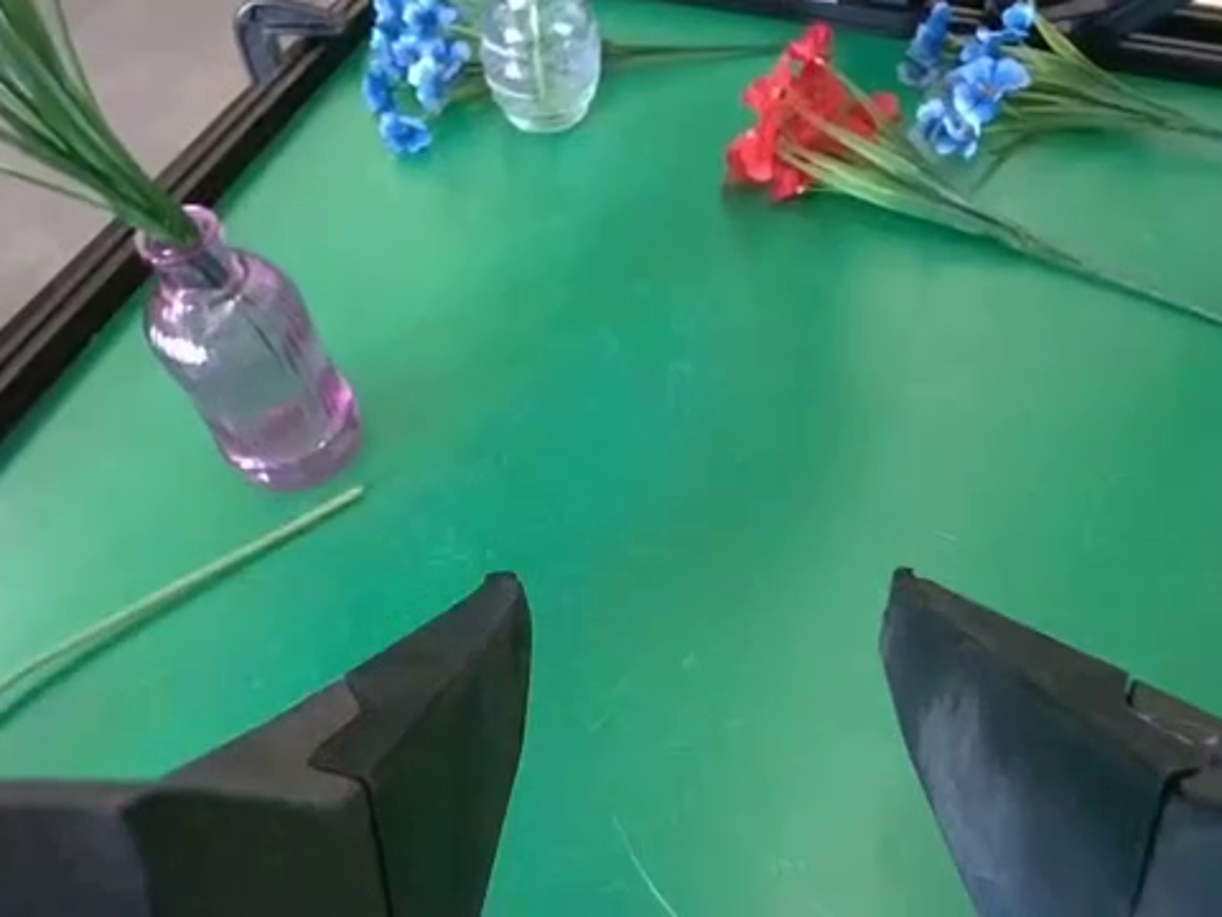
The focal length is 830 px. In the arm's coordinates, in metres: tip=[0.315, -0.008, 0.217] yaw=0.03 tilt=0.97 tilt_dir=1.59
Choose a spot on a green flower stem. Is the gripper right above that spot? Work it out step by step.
Green flower stem: pixel (138, 612)
Where the gripper would land: (657, 888)
Offset right in the image ≈ -0.220 m
Offset up in the image ≈ 0.106 m
Image right, in the arm's axes = (cos(yaw), sin(yaw)) = (cos(0.03), sin(0.03)) = (1.000, 0.030)
Image up, in the arm's axes = (-sin(yaw), cos(yaw)) = (-0.030, 1.000)
Move = offset right × image right + offset up × image up = -0.220 × (1.000, 0.030) + 0.106 × (-0.030, 1.000) = (-0.223, 0.099) m
Target = tip + move = (0.315, -0.008) + (-0.223, 0.099) = (0.092, 0.091) m
Length of the move = √((-0.223)² + 0.099²) = 0.244 m
Lined up (within 0.02 m)? 0.244 ≥ 0.02, so no
